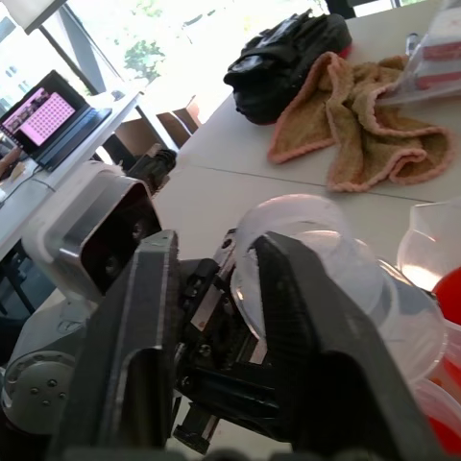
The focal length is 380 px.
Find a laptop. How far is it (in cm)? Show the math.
Location: (53, 119)
Edges: (22, 149), (78, 93)
Size in the image = √((78 − 22)² + (149 − 93)²) = 79 px
True size ≈ 33.2 cm
Depth = focal length × true size ÷ size in the image = 380 × 33.2 ÷ 79 = 159.7 cm
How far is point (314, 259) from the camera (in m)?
0.079
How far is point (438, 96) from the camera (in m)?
0.400
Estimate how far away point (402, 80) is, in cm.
42.6
